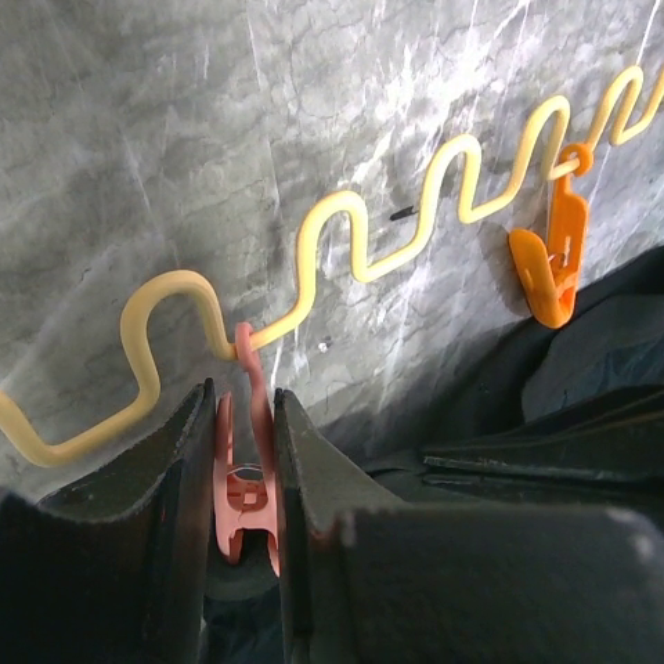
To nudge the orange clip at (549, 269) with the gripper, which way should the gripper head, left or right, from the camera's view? right
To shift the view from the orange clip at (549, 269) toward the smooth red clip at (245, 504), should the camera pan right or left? left
